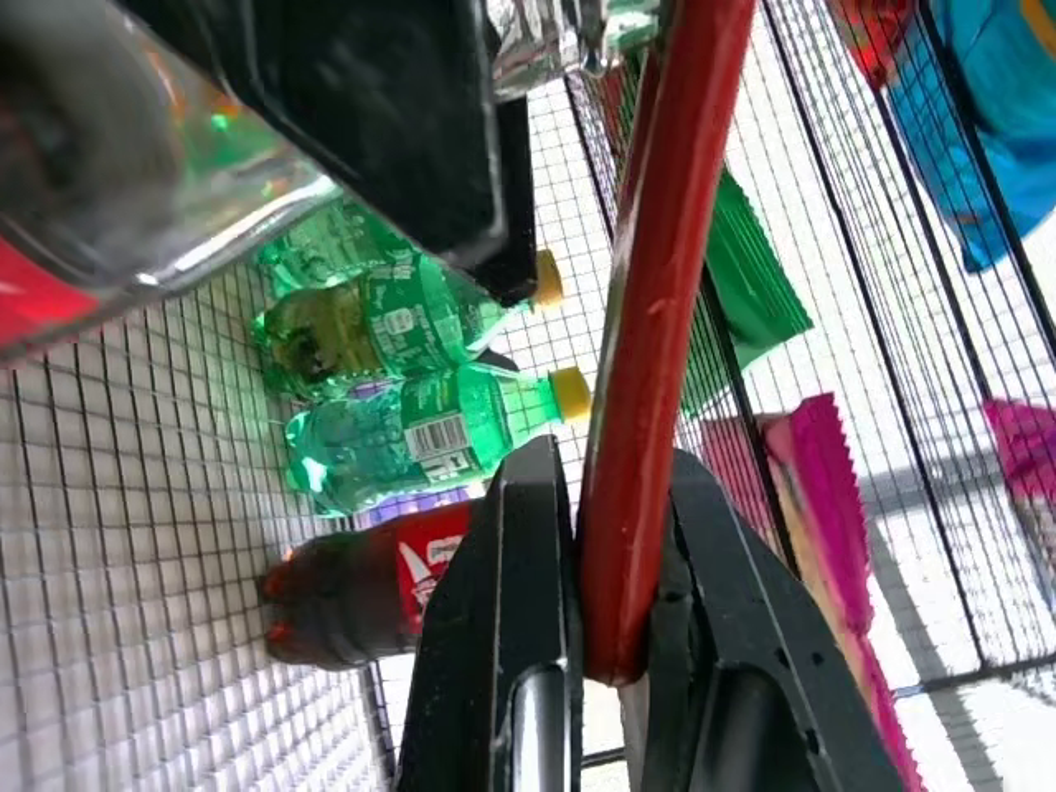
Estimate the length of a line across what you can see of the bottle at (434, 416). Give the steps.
Actual size ≈ 5.5 cm
Edge pixels: (424, 377), (452, 486)
Size in pixels = √((452 - 424)² + (486 - 377)²) = 113 px
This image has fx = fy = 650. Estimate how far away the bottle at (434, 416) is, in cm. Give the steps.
Depth = focal length · actual size / size in pixels = 650 · 5.5 / 113 = 31.6 cm
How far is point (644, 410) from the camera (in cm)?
6.1
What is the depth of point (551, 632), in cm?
6.1
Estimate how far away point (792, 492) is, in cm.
18.8
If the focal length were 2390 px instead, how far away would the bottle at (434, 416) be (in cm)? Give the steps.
Depth = focal length · actual size / size in pixels = 2390 · 5.5 / 113 = 116.3 cm
